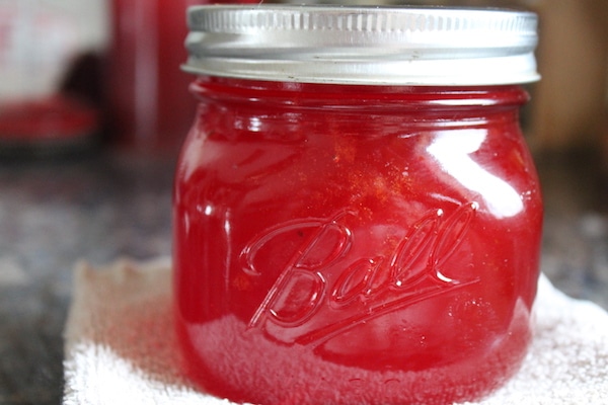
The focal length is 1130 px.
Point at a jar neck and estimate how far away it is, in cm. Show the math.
Location: (361, 95)
Endpoints: (191, 89), (525, 101)
Size in pixels = sqrt((525 - 191)^2 + (101 - 89)^2) = 334 px
True size ≈ 8.5 cm
Distance = focal length * true size / size in pixels = 1130 * 8.5 / 334 = 28.8 cm
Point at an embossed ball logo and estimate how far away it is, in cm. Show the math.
Location: (354, 275)
Endpoints: (250, 318), (465, 237)
Size in pixels = sqrt((465 - 250)^2 + (318 - 237)^2) = 230 px
True size ≈ 5.8 cm
Distance = focal length * true size / size in pixels = 1130 * 5.8 / 230 = 28.5 cm
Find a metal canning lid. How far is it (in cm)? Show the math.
Location: (363, 45)
Endpoints: (186, 42), (533, 48)
Size in pixels = sqrt((533 - 186)^2 + (48 - 42)^2) = 347 px
True size ≈ 8.8 cm
Distance = focal length * true size / size in pixels = 1130 * 8.8 / 347 = 28.7 cm
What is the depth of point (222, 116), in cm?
30.7
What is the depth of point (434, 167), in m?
0.284
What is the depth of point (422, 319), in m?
0.284
